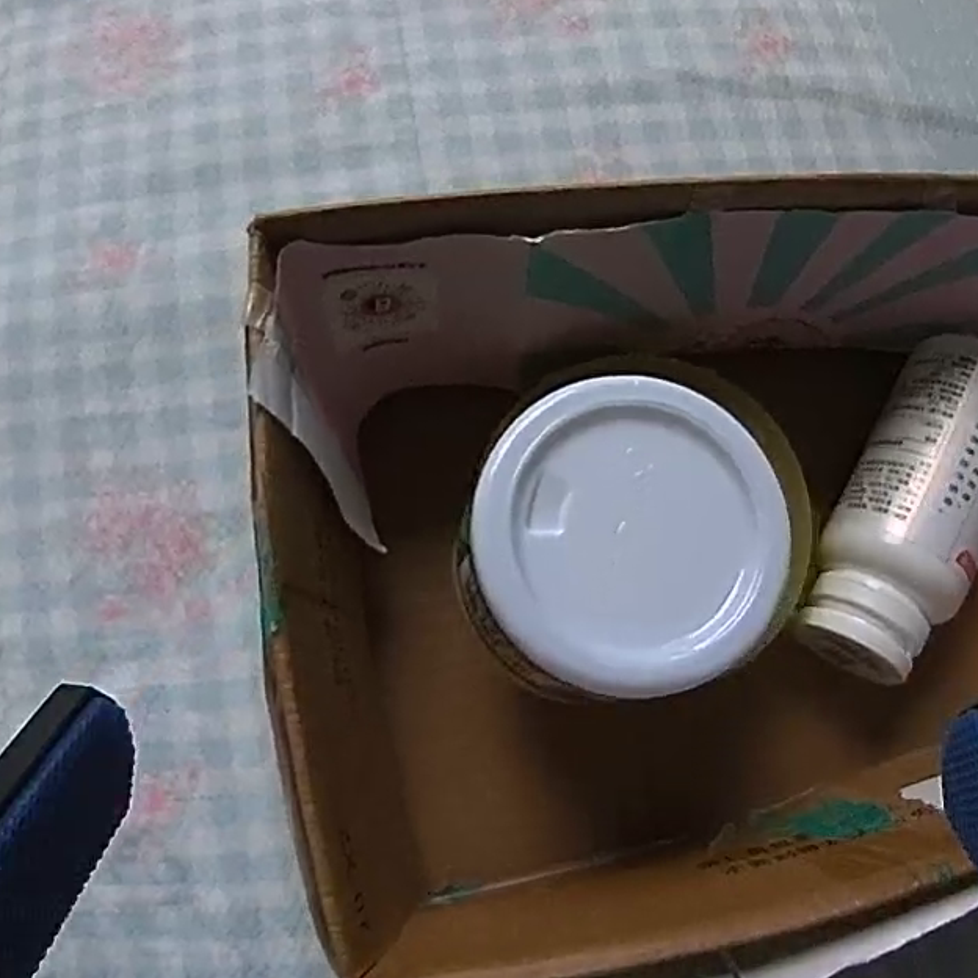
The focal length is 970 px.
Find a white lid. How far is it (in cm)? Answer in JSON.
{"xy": [632, 522], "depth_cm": 19.8}
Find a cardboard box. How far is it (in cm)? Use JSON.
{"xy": [492, 840], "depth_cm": 25.9}
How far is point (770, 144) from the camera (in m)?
0.342
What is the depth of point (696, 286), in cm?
26.3
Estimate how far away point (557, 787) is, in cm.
26.6
